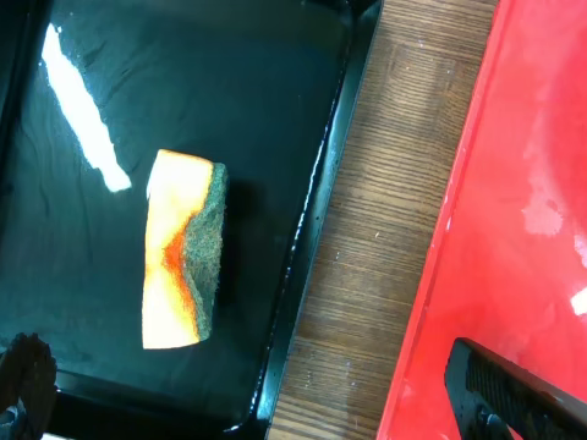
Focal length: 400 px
For the sponge to come early in a sideways sweep across the picture, which side should the sweep start on, left or right? left
In a top-bottom mirrored copy of this photo, which side shows the sponge, left or right? left
